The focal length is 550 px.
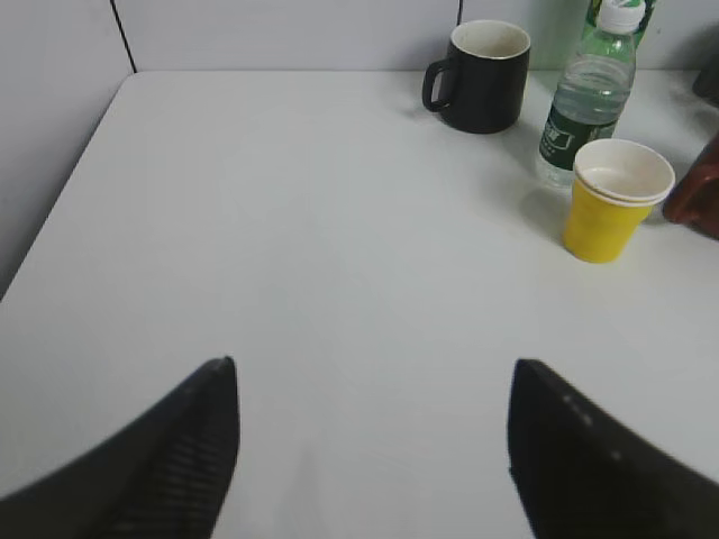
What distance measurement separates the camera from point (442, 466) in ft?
1.13

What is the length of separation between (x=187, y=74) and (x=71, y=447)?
1.528 feet

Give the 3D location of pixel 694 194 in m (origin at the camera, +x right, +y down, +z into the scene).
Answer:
(0.280, -0.047, 0.467)

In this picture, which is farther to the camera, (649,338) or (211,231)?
(211,231)

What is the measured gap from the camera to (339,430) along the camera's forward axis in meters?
0.36

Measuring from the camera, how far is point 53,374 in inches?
15.28

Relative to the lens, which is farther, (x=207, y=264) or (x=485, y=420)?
(x=207, y=264)

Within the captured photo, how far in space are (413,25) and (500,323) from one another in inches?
15.41

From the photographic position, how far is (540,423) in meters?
0.10

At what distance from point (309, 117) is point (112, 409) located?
1.202 feet

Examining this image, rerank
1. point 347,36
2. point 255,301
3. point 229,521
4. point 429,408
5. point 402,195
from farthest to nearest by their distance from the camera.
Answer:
point 347,36 → point 402,195 → point 255,301 → point 429,408 → point 229,521

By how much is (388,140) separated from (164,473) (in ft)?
1.73

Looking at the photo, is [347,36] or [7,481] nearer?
[7,481]

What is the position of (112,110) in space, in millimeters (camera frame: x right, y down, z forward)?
(-273, -155, 616)

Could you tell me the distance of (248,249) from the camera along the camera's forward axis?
47.1cm

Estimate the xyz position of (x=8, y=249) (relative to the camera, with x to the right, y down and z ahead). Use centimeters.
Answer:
(-33.1, -0.1, 52.5)

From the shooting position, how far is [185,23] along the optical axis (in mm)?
635

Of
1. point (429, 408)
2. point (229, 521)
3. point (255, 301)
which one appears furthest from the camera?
point (255, 301)

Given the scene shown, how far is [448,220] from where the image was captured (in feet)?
1.64

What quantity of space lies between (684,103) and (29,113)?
0.69 m

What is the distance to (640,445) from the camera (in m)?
0.08

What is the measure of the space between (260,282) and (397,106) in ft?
0.96

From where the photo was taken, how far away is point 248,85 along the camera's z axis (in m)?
0.66
